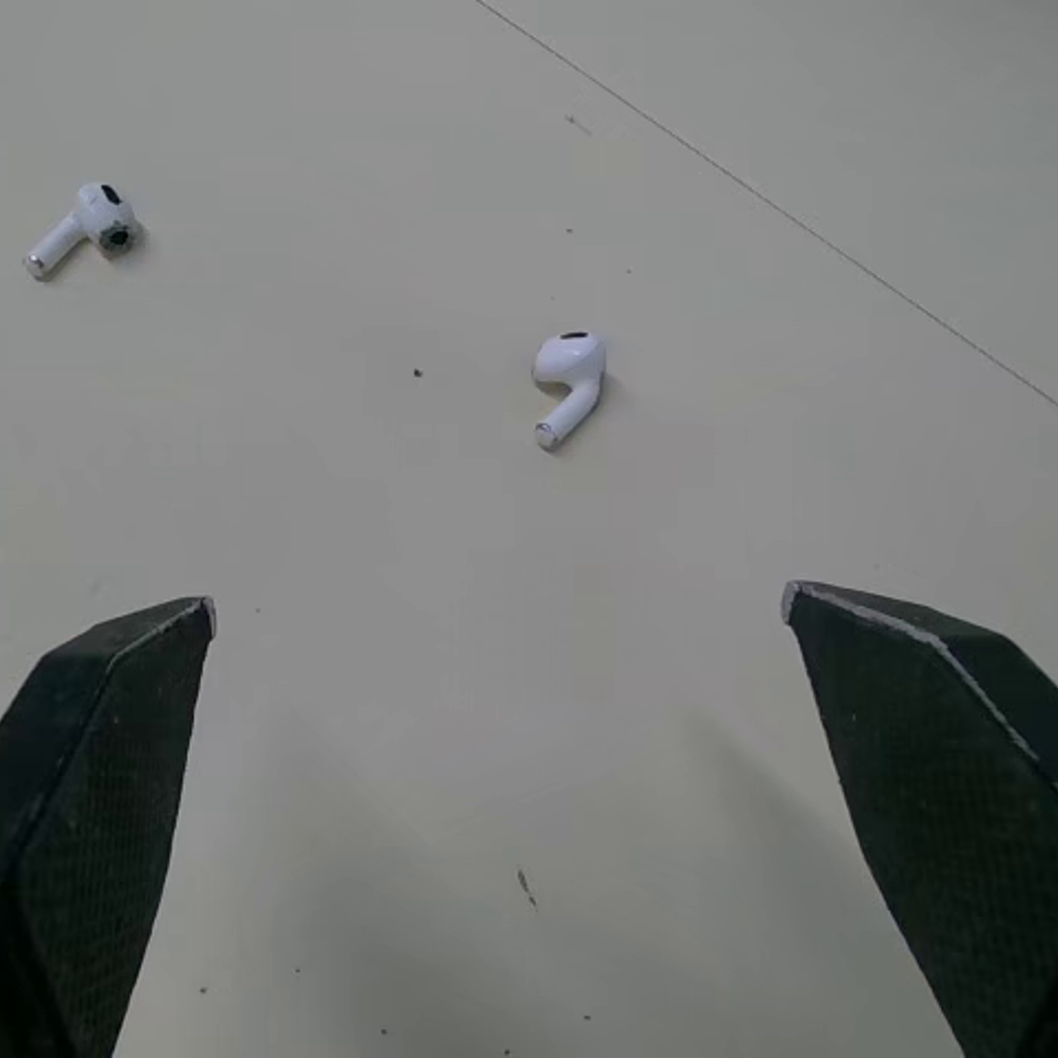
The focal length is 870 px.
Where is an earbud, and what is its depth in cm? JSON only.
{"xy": [102, 219], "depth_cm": 21.1}
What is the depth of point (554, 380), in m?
0.208
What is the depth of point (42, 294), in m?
0.221
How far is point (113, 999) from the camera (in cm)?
7.1
